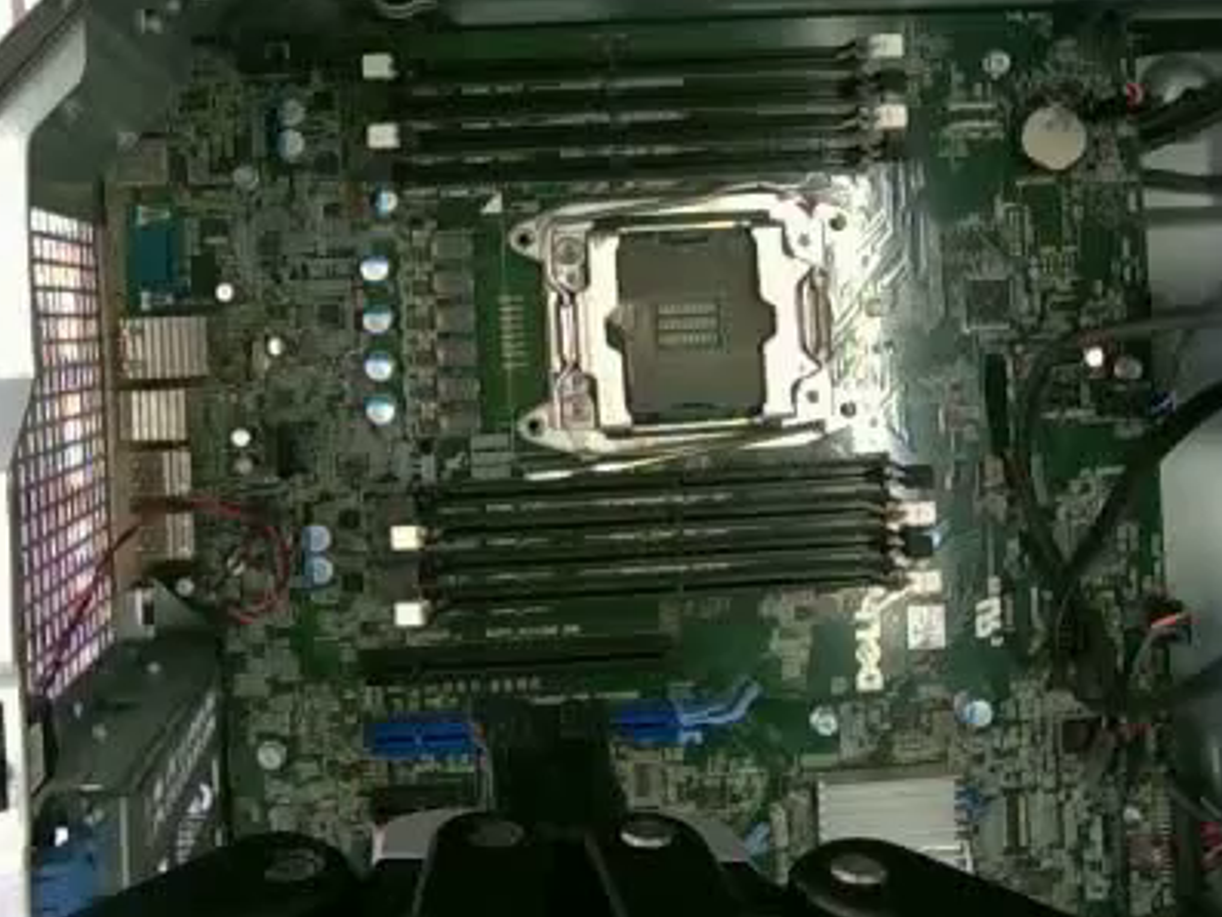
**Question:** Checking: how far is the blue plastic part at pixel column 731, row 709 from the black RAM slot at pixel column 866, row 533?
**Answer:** approximately 66 mm

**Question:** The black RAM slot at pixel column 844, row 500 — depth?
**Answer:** approximately 361 mm

